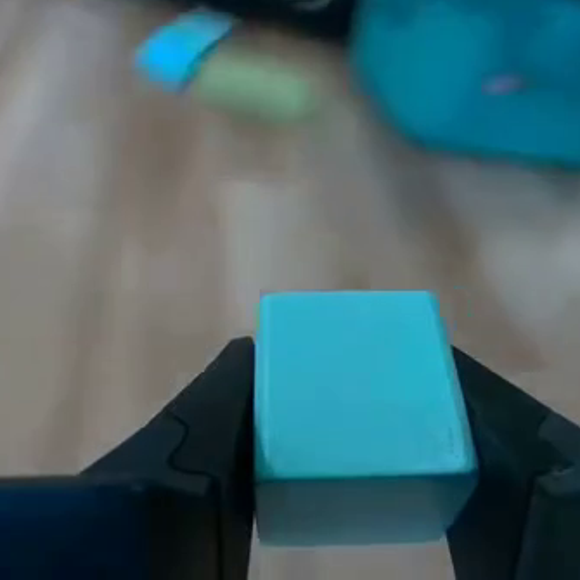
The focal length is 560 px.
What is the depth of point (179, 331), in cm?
18.6
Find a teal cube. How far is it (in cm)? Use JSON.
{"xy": [362, 435], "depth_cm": 7.3}
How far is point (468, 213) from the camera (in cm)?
29.8
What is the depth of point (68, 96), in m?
0.264
